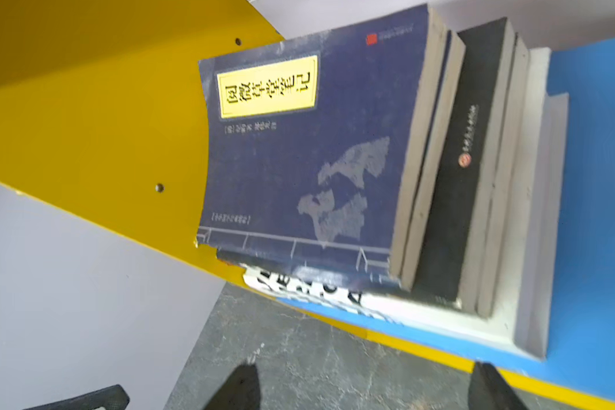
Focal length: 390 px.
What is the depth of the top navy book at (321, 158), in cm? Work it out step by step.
Actual span ≈ 13.0 cm
Endpoints: (320, 265), (323, 32)
Span in the image = √((323 − 320)² + (265 − 32)²) = 233 px
Depth = focal length × actual span / span in the image = 390 × 13.0 / 233 = 21.8 cm
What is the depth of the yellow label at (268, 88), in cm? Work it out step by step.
Actual span ≈ 3.1 cm
Endpoints: (265, 65), (273, 113)
Span in the image = √((273 − 265)² + (113 − 65)²) = 49 px
Depth = focal length × actual span / span in the image = 390 × 3.1 / 49 = 24.7 cm
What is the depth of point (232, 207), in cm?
26.3
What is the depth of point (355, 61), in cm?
21.7
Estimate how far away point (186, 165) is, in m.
0.278
